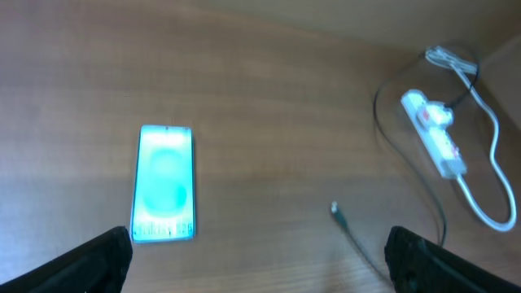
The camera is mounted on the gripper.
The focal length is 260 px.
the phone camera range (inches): 12
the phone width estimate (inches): 3
